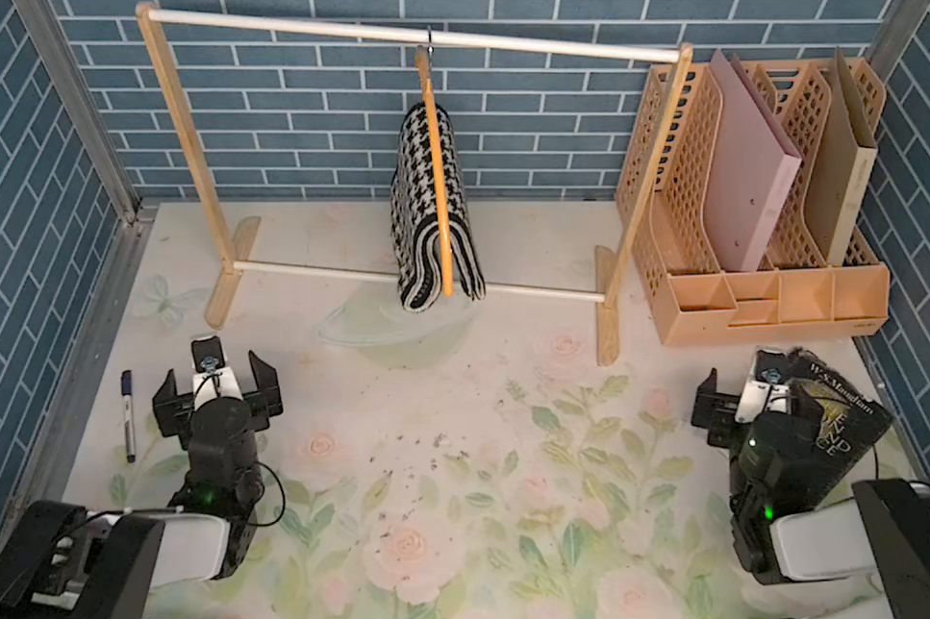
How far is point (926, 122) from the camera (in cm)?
96.1
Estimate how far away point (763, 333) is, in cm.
104.8
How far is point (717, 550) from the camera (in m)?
0.87
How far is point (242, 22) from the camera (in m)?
0.78
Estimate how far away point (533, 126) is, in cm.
114.5
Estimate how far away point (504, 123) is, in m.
1.15
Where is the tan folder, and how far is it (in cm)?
(847, 151), 90.1 cm
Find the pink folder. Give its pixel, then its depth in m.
(755, 163), 0.890 m
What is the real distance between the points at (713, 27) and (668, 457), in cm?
60.6
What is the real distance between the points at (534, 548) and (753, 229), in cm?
51.4
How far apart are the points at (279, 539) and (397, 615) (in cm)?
17.2
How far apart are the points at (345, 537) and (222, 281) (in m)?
0.46
